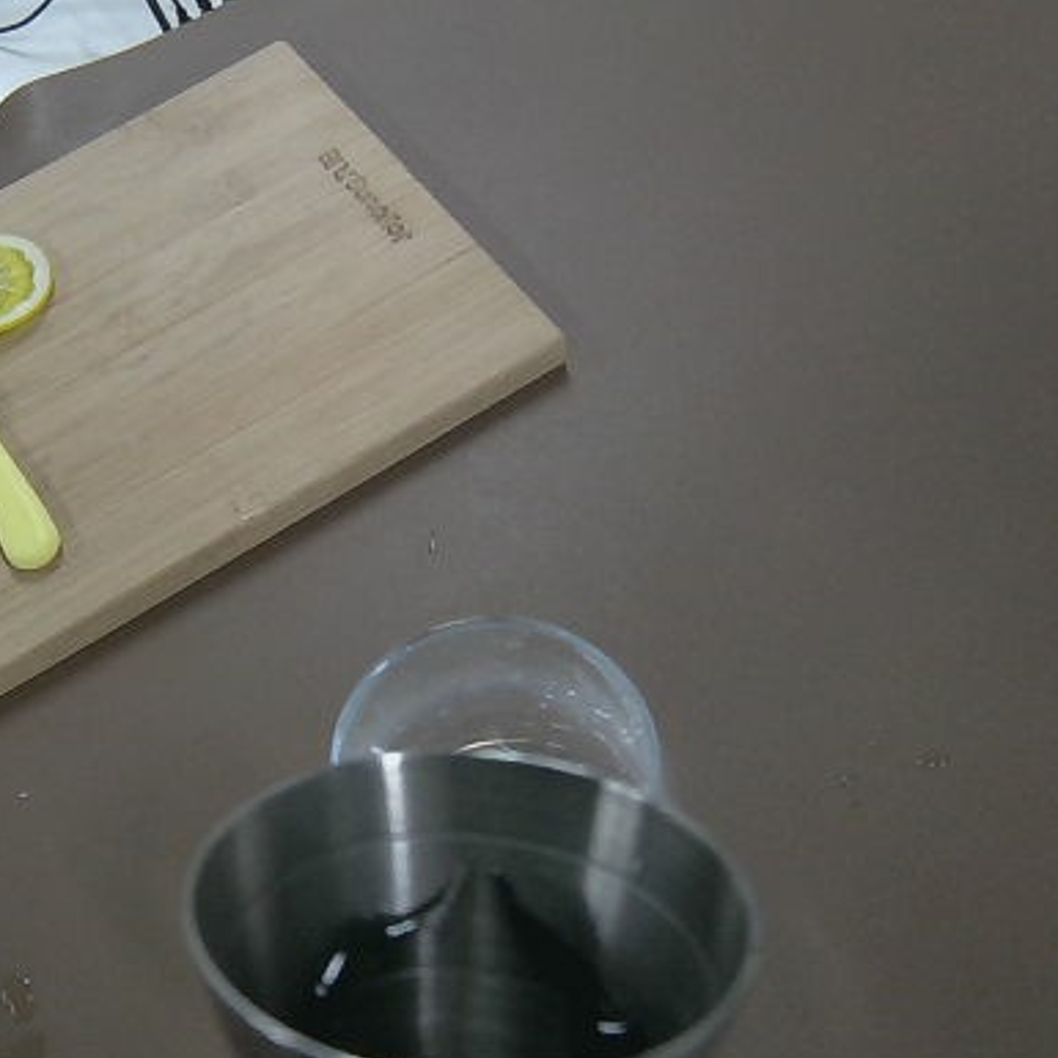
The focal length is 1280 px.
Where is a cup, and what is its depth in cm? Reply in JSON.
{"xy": [515, 1001], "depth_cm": 26.6}
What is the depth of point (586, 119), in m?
0.58
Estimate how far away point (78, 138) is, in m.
0.63
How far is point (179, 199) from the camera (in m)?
0.58
